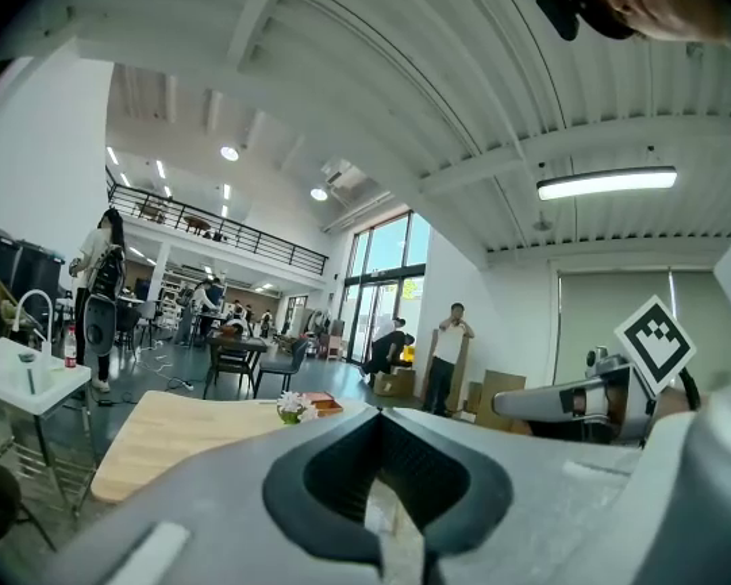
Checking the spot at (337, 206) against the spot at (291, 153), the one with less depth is the spot at (291, 153).
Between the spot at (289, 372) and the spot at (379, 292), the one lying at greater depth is the spot at (379, 292).
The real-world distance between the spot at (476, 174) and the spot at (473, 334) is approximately 2.18 m.
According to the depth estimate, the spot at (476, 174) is 1.46 m from the camera.
